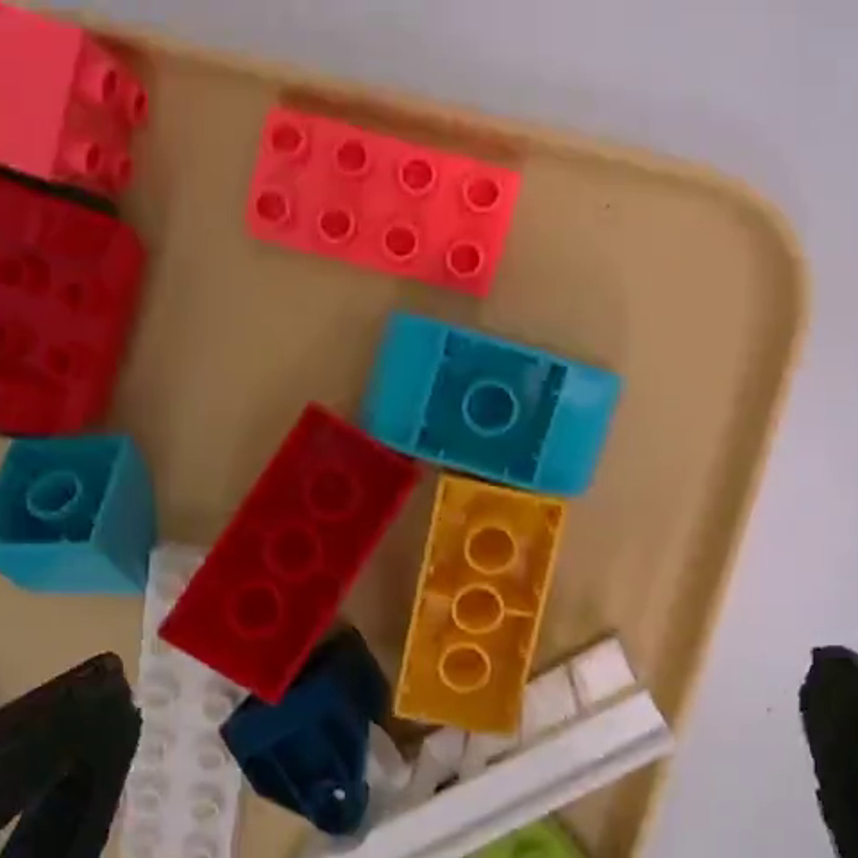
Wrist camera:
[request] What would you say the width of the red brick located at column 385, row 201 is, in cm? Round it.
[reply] about 3 cm
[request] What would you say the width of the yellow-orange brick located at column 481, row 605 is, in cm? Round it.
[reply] about 3 cm
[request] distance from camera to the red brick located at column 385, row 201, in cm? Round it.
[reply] about 17 cm
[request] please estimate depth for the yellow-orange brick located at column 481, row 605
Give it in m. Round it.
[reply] about 0.18 m
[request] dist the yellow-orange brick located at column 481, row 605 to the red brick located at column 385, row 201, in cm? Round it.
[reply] about 10 cm
